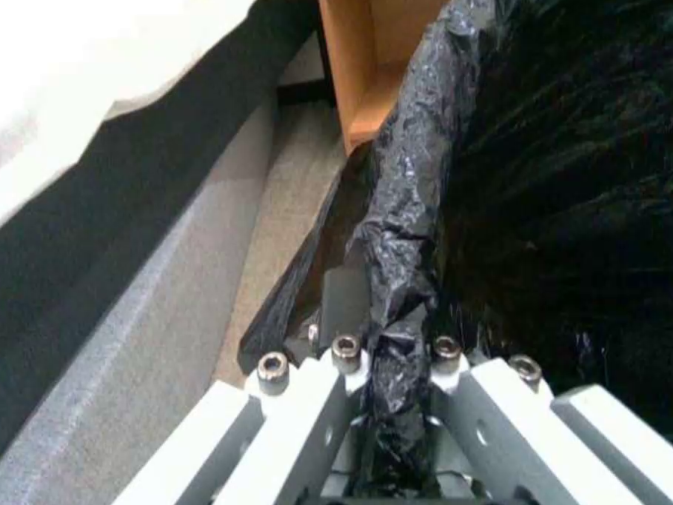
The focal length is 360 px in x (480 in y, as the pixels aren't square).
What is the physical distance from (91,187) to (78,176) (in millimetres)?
16

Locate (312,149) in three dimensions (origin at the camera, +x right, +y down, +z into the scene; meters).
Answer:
(-0.058, -0.186, 0.878)

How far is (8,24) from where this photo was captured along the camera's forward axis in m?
0.227

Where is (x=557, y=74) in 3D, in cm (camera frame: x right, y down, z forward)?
(9.2, -5.6, 14.8)

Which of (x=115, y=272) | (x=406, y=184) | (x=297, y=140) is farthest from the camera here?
(x=297, y=140)

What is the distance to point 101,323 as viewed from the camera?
13.57 inches

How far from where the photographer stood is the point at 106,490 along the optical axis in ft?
1.076

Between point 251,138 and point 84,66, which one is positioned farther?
point 251,138

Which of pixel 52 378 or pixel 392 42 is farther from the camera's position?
pixel 392 42

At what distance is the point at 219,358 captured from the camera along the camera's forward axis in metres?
0.535

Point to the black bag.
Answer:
[403, 287]

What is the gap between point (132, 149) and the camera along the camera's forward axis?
35.6 cm

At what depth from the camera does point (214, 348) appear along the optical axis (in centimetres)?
52.2

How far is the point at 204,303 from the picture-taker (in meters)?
0.499

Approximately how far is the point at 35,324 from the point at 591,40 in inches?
15.01

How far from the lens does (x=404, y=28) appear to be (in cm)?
84.2

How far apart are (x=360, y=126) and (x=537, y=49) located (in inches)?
24.48

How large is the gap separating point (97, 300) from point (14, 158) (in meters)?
0.130
